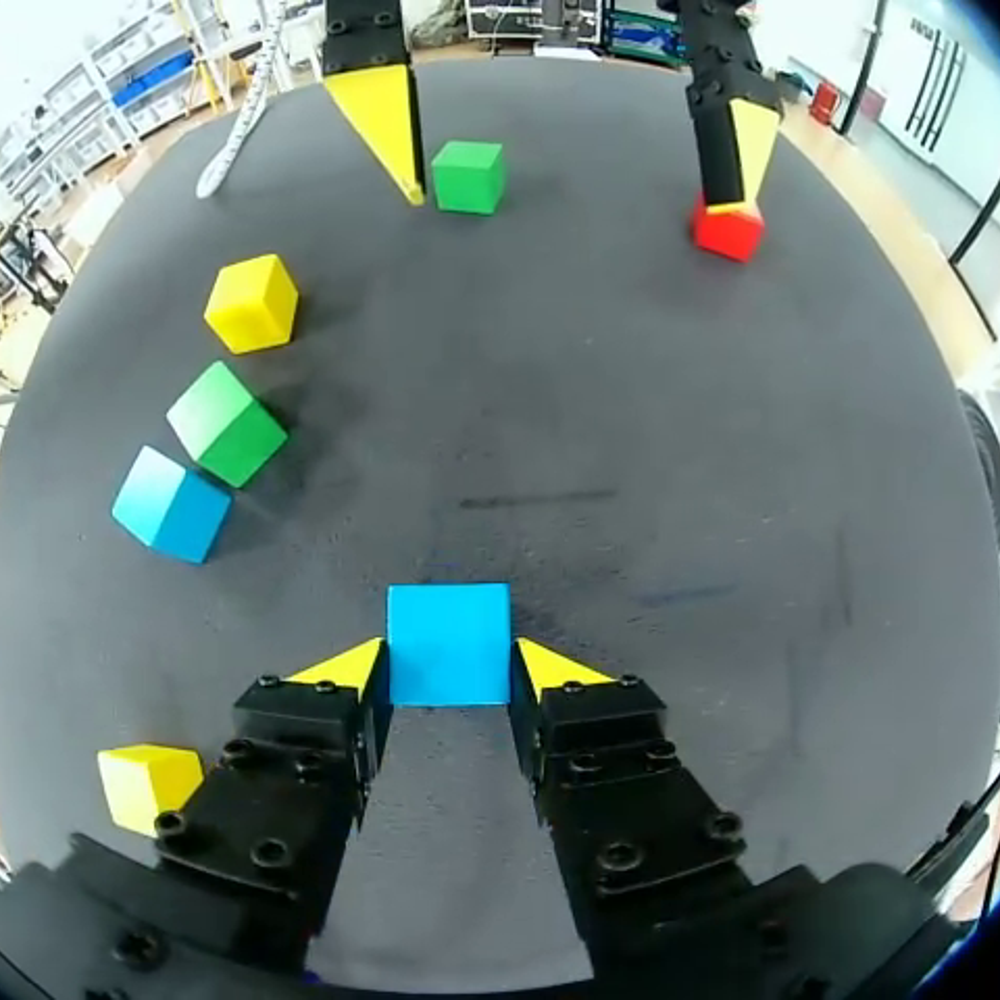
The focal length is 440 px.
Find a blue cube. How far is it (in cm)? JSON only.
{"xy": [448, 644], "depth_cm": 10.1}
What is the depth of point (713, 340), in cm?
16.2
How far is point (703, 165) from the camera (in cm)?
9.3
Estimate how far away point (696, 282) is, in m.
0.174
